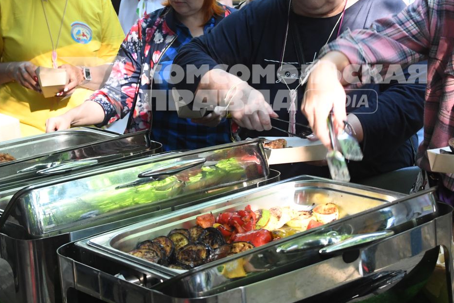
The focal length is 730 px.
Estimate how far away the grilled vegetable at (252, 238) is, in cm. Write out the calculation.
Endpoints: (231, 242), (272, 235)
Real size: about 8.1 cm
Size in the image = sqrt((272 - 231)^2 + (242 - 235)^2) = 42 px
Distance = focal length * real size / size in the image = 730 * 8.1 / 42 = 140.8 cm
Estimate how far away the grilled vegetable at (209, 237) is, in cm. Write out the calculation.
Endpoints: (197, 241), (226, 241)
Real size: about 5.7 cm
Size in the image = 226 - 197 = 29 px
Distance = focal length * real size / size in the image = 730 * 5.7 / 29 = 143.5 cm
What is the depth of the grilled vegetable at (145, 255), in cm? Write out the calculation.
Endpoints: (129, 251), (160, 262)
Real size: about 6.0 cm
Size in the image = sqrt((160 - 129)^2 + (262 - 251)^2) = 33 px
Distance = focal length * real size / size in the image = 730 * 6.0 / 33 = 132.7 cm
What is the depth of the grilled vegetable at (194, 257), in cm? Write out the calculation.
Endpoints: (175, 255), (209, 255)
Real size: about 6.3 cm
Size in the image = 209 - 175 = 34 px
Distance = focal length * real size / size in the image = 730 * 6.3 / 34 = 135.3 cm
